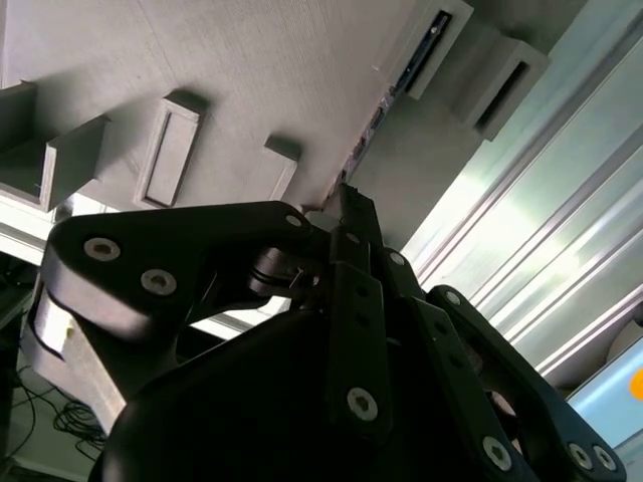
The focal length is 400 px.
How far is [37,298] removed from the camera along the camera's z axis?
0.076 metres

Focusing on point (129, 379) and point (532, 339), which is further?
point (532, 339)

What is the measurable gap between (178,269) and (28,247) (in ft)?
0.704

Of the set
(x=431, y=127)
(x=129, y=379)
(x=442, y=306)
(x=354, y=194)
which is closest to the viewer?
(x=129, y=379)

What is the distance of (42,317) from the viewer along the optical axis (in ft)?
0.247

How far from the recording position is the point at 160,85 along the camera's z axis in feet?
0.574

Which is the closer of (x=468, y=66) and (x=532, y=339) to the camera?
(x=468, y=66)

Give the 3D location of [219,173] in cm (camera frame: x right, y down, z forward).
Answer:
(-5.0, -3.2, 19.6)

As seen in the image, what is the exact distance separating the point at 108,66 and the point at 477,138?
16.9cm

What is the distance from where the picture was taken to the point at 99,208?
0.219 m

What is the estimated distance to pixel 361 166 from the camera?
0.193 meters

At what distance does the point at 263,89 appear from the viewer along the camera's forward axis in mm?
175

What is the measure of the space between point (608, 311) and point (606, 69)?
150 mm

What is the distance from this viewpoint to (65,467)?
1.775 m

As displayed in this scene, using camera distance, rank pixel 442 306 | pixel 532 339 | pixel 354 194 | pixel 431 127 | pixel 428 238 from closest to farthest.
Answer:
1. pixel 442 306
2. pixel 354 194
3. pixel 431 127
4. pixel 428 238
5. pixel 532 339

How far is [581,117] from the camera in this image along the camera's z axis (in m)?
0.184

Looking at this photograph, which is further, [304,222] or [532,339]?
[532,339]

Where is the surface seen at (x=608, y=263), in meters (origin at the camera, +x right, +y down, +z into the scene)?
(0.165, 0.014, 0.226)

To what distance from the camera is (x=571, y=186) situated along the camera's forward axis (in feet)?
0.663

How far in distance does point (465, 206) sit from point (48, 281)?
19.0 cm

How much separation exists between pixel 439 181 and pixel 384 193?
28mm

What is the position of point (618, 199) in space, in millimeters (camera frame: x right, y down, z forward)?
(155, -21, 205)

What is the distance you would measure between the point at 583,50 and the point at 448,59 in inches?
2.32
